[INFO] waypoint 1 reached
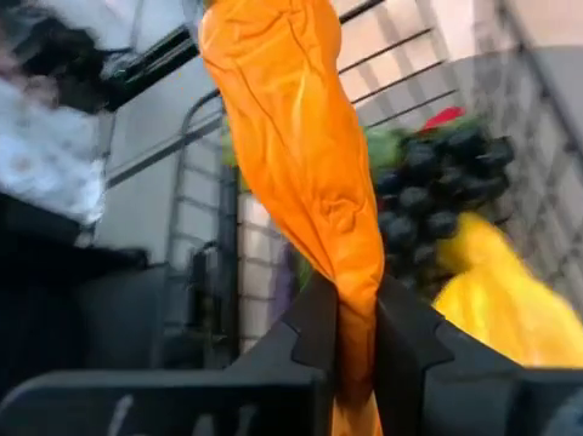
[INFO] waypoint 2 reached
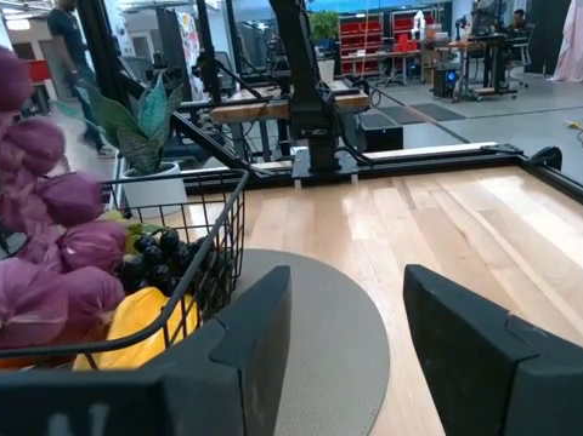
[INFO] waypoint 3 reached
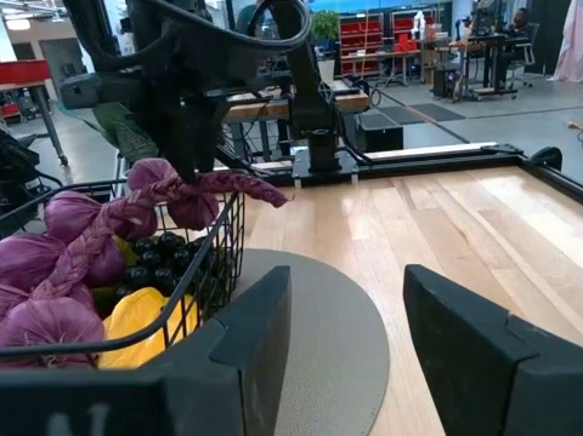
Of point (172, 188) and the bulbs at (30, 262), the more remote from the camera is point (172, 188).
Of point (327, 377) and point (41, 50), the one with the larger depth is point (41, 50).
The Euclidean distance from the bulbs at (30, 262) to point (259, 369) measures 28 cm.
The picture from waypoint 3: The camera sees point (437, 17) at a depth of 493 cm.
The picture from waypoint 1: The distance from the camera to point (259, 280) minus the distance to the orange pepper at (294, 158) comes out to 28 cm.
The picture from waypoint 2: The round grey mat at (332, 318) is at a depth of 38 cm.
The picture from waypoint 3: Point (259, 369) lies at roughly 7 cm from the camera.
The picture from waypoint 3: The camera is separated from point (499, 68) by 495 cm.
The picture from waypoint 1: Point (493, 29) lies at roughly 33 cm from the camera.
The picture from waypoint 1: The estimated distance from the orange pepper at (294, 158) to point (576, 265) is 19 cm.
